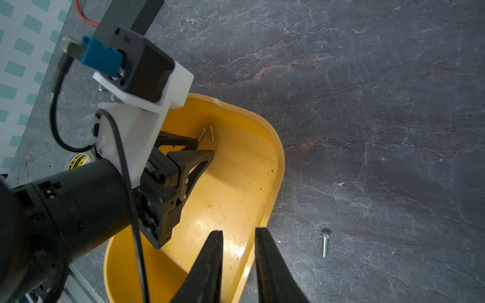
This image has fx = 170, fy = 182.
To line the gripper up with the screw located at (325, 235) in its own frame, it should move 9.3 cm to the right and 7.4 cm down.
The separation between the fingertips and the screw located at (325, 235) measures 13.5 cm.
